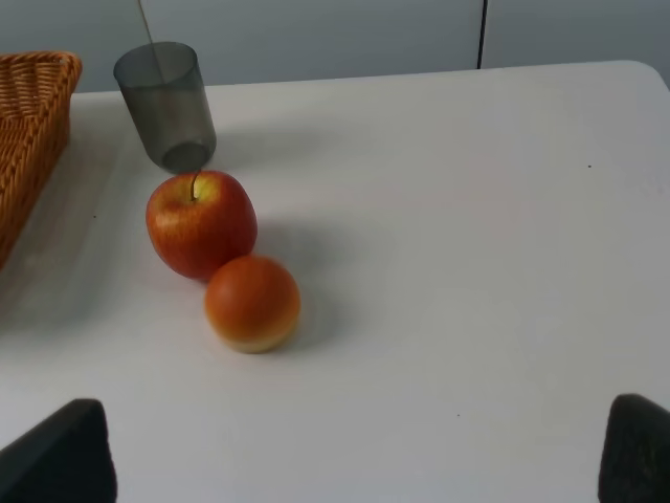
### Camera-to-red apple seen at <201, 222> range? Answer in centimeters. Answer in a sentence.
From the viewpoint of this photo, the red apple seen at <201, 222> is 43 cm away.

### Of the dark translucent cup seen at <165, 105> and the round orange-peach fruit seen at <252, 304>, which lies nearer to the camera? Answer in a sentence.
Depth-wise, of the dark translucent cup seen at <165, 105> and the round orange-peach fruit seen at <252, 304>, the nearer is the round orange-peach fruit.

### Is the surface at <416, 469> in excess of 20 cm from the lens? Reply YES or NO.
YES.

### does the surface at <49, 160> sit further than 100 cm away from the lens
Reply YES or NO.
NO.

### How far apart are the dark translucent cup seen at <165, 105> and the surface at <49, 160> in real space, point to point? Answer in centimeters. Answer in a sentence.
The straight-line distance between the dark translucent cup seen at <165, 105> and the surface at <49, 160> is 13 cm.

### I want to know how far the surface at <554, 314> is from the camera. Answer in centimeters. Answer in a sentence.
The camera sees the surface at <554, 314> at a depth of 44 cm.

